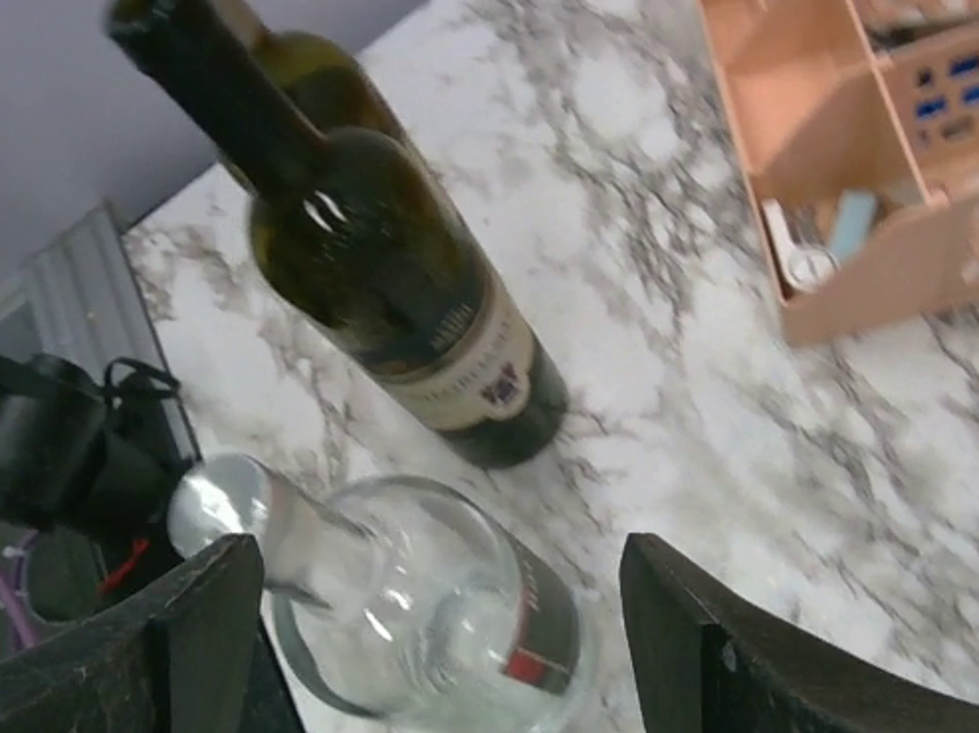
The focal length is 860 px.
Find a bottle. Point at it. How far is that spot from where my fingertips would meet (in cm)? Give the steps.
Where the fingertips would meet: at (443, 550), depth ≈ 14.9 cm
Bottle: at (367, 252), depth ≈ 31.3 cm
Forward = object depth - fingertip depth = 31.3 - 14.9 = 16.4 cm
Right of the fingertips ≈ -3.4 cm
Down from the fingertips ≈ -8.8 cm
Distance = √(forward² + right² + down²) = √(16.4² + (-3.4)² + (-8.8)²) = 18.9 cm
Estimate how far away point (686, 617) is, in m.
0.104
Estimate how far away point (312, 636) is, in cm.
29.4
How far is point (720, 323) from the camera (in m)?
0.457
